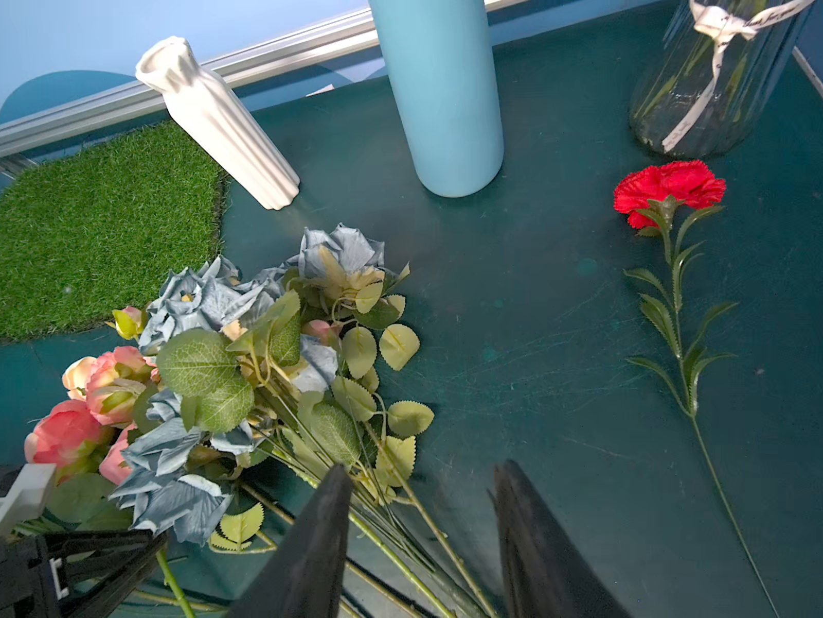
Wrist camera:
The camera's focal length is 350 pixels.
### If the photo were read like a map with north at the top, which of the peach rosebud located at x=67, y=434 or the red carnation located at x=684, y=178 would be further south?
The peach rosebud.

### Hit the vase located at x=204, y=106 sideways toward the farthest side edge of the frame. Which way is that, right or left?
Right.

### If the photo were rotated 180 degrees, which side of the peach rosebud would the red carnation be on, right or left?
Left.

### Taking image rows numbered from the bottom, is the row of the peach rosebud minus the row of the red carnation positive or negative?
Negative.

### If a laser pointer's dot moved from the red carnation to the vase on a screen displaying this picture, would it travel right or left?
Left.

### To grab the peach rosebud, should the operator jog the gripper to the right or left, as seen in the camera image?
Left.

